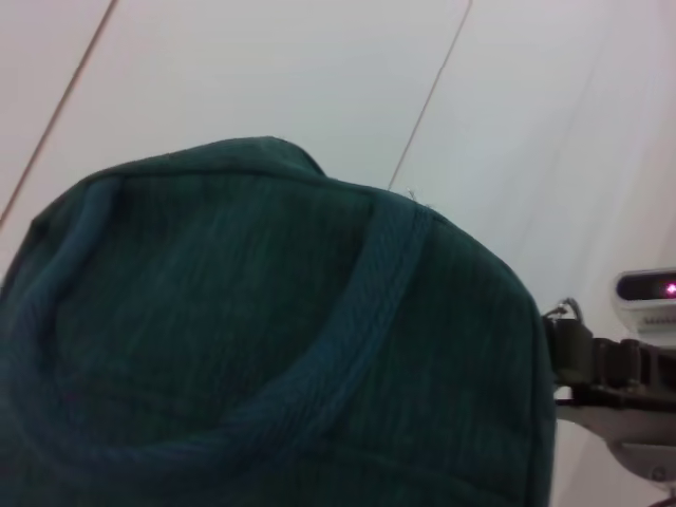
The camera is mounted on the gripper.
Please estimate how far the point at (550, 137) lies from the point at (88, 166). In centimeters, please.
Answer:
78.9 centimeters
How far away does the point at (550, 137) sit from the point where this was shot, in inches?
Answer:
41.5 inches
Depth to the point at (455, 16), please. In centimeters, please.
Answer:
78.6 centimeters
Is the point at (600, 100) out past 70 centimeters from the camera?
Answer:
Yes
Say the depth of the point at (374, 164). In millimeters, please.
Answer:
744 millimeters
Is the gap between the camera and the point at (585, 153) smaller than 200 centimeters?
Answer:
Yes
